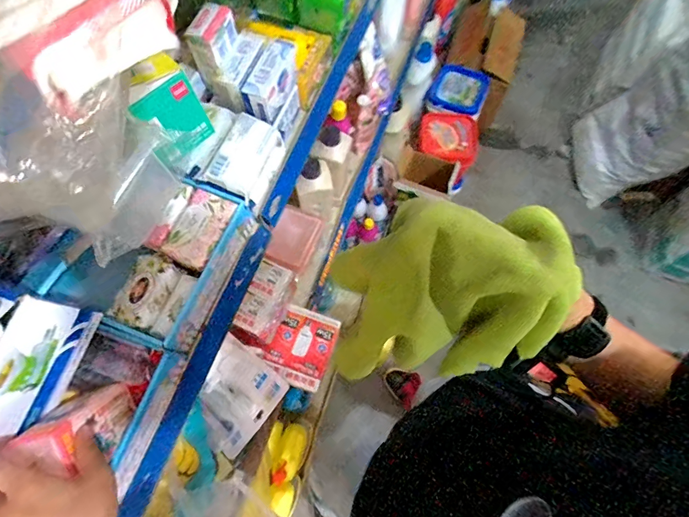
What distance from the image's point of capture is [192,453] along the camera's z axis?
2.110 ft

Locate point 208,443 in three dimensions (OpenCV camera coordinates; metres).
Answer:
(-0.245, 0.333, 0.670)

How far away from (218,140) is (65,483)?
39.0 cm

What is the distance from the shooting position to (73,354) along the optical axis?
39.4 centimetres

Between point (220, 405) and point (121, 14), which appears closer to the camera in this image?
point (121, 14)

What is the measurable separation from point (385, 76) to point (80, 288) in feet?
2.854

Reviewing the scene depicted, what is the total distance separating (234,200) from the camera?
48.0cm

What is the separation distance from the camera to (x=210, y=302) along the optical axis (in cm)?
48.4

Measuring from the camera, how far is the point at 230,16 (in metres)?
0.483

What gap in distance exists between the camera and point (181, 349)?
0.451 m

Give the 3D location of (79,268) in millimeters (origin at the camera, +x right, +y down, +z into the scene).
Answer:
(-293, 11, 412)

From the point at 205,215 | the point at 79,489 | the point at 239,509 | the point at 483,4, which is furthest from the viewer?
the point at 483,4

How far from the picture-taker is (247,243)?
1.705ft

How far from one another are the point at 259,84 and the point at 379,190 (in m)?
0.847

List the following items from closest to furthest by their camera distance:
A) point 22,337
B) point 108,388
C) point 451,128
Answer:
1. point 22,337
2. point 108,388
3. point 451,128

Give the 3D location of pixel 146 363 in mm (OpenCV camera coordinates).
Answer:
(-226, 120, 427)

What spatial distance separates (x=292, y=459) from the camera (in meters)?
1.005

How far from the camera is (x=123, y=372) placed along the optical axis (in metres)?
0.417

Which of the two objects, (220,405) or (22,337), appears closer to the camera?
(22,337)

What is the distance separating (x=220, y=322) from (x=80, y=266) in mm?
177

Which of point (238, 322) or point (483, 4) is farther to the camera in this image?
point (483, 4)

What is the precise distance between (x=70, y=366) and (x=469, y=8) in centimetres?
213.4

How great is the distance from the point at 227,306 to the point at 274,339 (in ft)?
0.692
